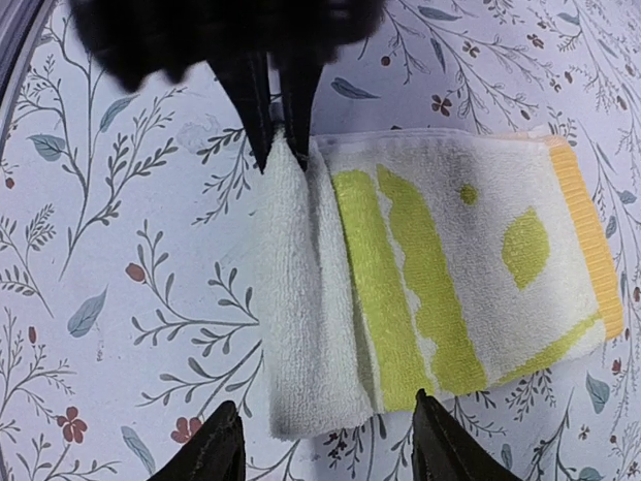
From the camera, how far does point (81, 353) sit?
13.4 centimetres

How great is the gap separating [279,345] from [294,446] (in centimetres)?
5.4

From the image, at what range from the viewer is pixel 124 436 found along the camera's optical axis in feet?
0.423

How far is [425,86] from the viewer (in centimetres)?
18.6

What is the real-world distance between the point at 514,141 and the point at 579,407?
16.6 cm

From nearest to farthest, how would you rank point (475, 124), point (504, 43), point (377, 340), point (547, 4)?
point (377, 340) < point (475, 124) < point (504, 43) < point (547, 4)

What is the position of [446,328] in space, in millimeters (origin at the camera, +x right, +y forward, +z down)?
(57, 149, 40)

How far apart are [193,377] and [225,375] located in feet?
0.048

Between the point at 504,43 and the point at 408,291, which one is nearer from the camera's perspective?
the point at 408,291

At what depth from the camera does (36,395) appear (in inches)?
4.93

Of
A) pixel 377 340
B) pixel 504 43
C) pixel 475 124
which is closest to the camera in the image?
pixel 377 340

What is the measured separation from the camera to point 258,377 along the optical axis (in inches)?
5.65

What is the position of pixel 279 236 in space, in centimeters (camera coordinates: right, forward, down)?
(-1.6, 13.6, -0.1)

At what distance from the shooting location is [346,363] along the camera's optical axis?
0.432 feet

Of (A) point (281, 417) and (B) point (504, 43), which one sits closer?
(A) point (281, 417)

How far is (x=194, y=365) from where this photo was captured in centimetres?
14.1

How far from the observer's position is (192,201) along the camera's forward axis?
0.156 m

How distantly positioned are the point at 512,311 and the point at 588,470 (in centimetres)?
13.9

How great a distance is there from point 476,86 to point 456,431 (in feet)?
0.653

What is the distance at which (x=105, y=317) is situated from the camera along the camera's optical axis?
0.459 ft

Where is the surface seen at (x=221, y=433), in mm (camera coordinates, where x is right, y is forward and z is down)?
(-24, 75, 47)

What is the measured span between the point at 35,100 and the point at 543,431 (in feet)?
1.183

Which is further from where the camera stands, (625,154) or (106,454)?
(625,154)
